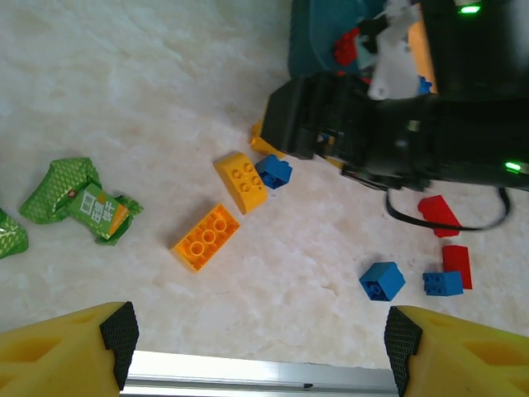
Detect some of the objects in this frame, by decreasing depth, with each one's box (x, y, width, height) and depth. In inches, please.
red toy brick: [442, 245, 30, 44], 18.9 in
red toy brick: [418, 195, 43, 42], 18.6 in
blue toy brick: [288, 0, 97, 78], 18.3 in
blue toy brick: [422, 271, 41, 25], 17.4 in
blue toy brick: [360, 262, 45, 39], 15.2 in
blue toy brick: [255, 155, 38, 34], 13.6 in
yellow toy brick: [215, 152, 53, 62], 13.2 in
yellow toy brick: [171, 203, 69, 69], 12.2 in
green snack packet: [20, 158, 123, 87], 10.4 in

